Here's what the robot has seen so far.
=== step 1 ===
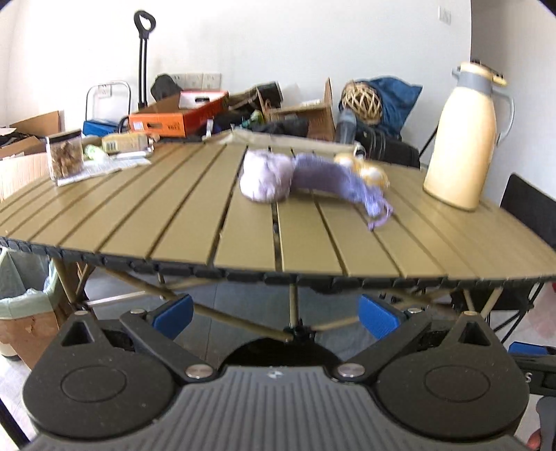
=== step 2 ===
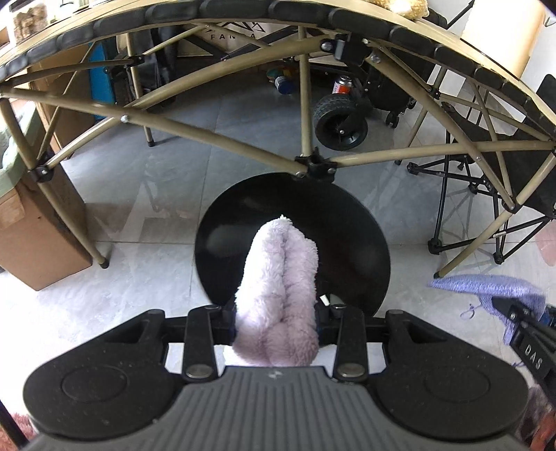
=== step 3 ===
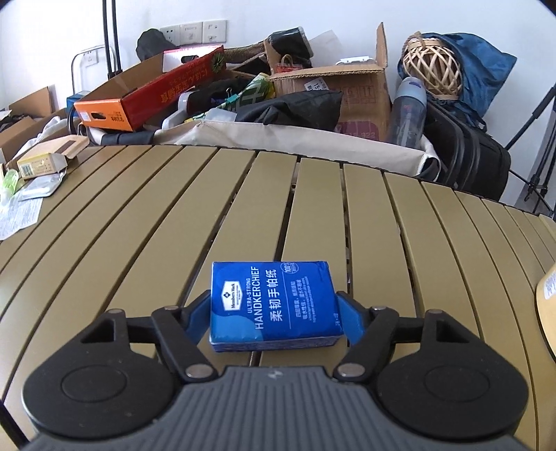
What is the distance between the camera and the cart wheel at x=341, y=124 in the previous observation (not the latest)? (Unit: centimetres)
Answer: 71.3 cm
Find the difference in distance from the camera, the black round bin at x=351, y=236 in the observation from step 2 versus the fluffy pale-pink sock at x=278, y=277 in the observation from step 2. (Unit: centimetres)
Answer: 22.6 cm
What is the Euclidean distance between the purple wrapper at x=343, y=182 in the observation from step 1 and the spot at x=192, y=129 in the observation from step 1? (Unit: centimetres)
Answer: 57.8 cm
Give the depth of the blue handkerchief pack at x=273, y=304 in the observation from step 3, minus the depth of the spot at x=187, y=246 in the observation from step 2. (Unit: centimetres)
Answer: -42.7 cm
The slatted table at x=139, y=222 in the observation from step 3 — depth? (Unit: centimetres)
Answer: 23.9 cm
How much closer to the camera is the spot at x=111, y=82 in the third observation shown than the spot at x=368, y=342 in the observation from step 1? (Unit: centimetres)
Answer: 25.2 cm
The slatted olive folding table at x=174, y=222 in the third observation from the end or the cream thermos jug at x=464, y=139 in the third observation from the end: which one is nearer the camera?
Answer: The slatted olive folding table
